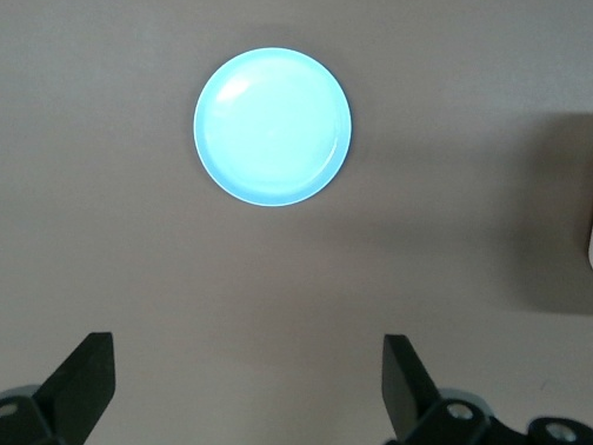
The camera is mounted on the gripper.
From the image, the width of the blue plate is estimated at 185mm.
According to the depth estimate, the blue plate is 548mm from the camera.
